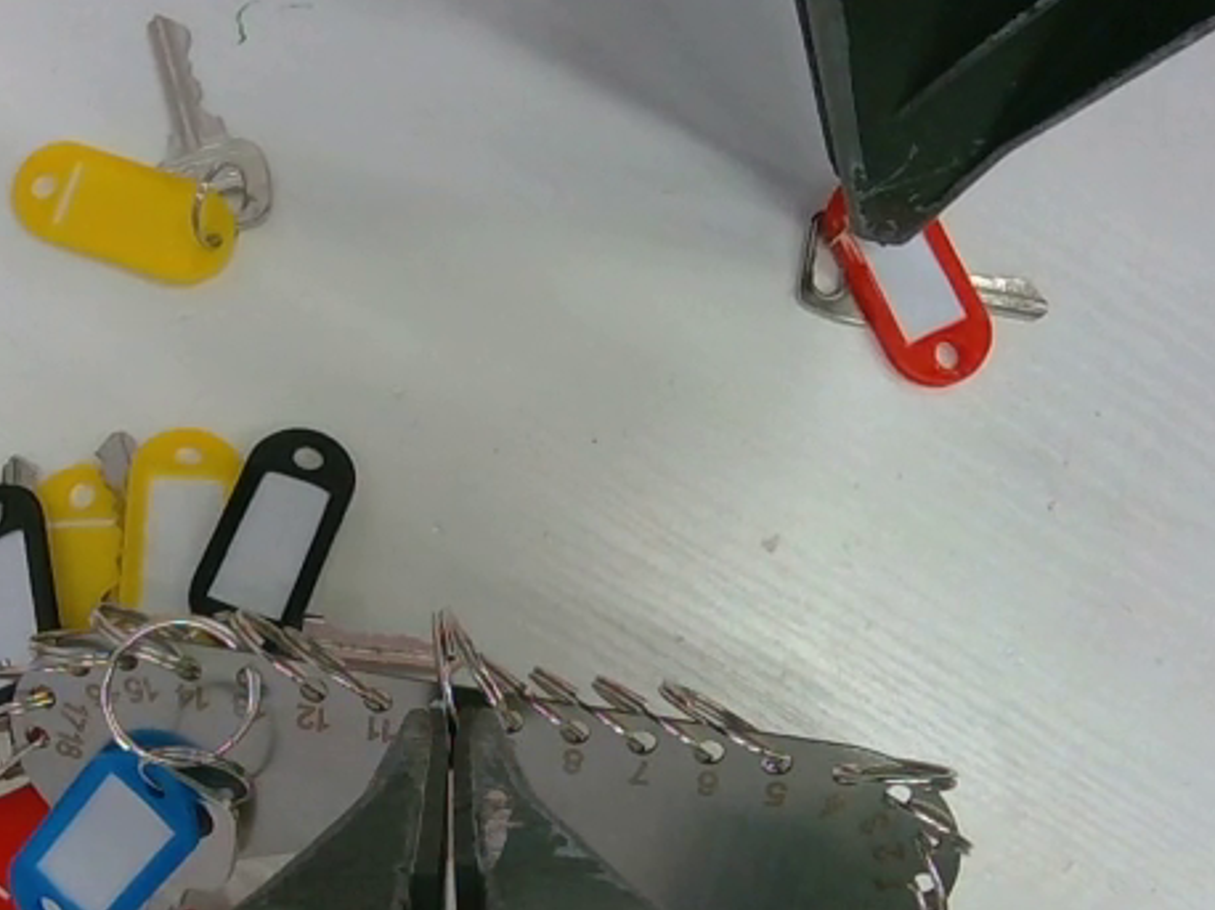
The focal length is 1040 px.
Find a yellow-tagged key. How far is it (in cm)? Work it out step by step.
Position in the image: (88, 200)
Opposite edges: (17, 179), (232, 247)
Size in the image = √((232 − 17)² + (247 − 179)²) = 225 px
True size ≈ 4.8 cm
Distance = focal length × true size / size in the image = 1040 × 4.8 / 225 = 22.2 cm
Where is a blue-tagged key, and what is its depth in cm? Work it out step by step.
Position in the image: (118, 834)
Opposite edges: (54, 809), (155, 891)
Size in the image = √((155 − 54)² + (891 − 809)²) = 130 px
True size ≈ 2.0 cm
Distance = focal length × true size / size in the image = 1040 × 2.0 / 130 = 16.0 cm
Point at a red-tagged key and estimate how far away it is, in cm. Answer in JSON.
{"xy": [913, 290], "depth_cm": 21.6}
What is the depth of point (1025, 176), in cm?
22.2
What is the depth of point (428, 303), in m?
0.214
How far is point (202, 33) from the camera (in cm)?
22.2
